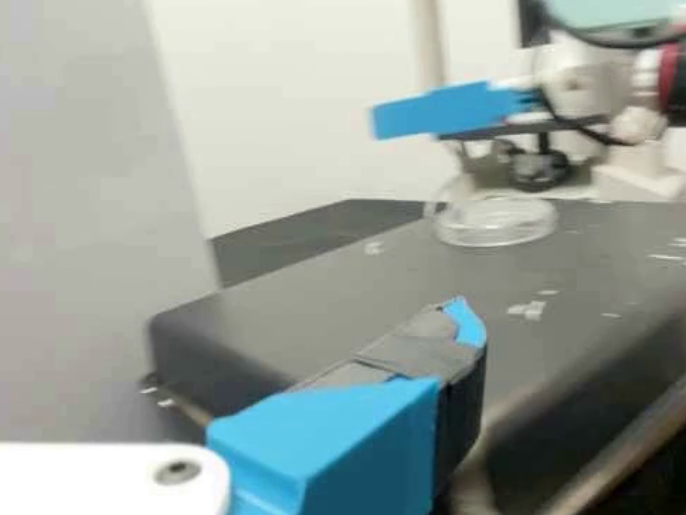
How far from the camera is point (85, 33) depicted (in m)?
0.348

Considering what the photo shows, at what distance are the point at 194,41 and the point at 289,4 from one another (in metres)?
0.182

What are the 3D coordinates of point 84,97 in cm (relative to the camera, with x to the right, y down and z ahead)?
(-13.9, -8.6, 35.0)

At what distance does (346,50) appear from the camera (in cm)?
112.7

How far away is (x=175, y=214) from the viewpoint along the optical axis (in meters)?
0.395

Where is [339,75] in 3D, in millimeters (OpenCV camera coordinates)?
(-6, -331, 1152)

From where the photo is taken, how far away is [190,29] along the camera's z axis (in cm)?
110.2

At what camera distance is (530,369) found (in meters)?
0.216

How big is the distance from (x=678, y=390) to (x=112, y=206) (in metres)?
0.300

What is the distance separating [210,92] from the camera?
1.142 m

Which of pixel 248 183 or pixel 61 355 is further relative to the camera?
pixel 248 183

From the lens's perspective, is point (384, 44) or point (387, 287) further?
point (384, 44)

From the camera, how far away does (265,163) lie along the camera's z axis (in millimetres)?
1207

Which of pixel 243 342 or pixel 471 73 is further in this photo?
pixel 471 73

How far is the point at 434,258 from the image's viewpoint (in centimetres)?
36.3

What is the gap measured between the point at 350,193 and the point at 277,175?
0.146m

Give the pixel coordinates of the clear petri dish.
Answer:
(492, 217)

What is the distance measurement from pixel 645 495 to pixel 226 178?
3.244ft
